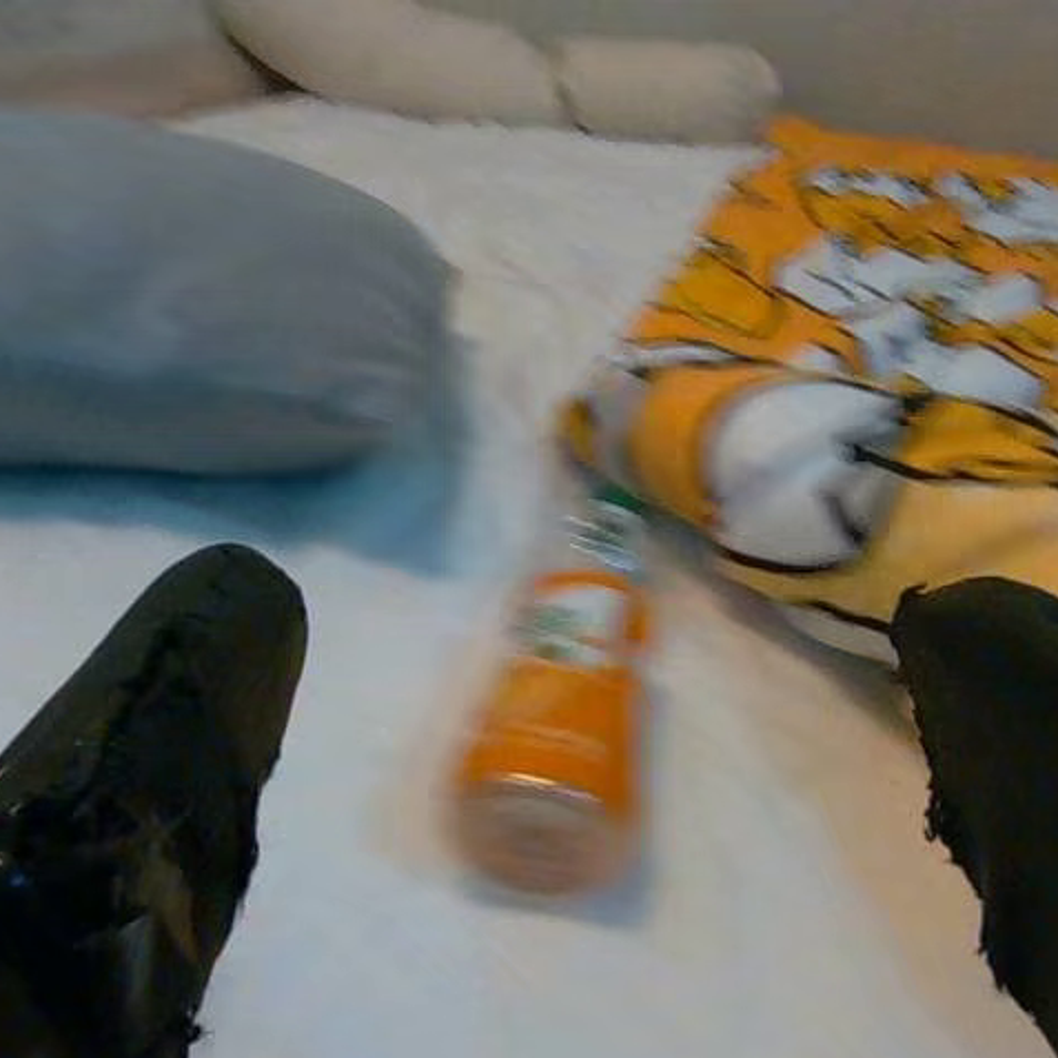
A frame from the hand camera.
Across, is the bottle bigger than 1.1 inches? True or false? true
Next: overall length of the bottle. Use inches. 4.2
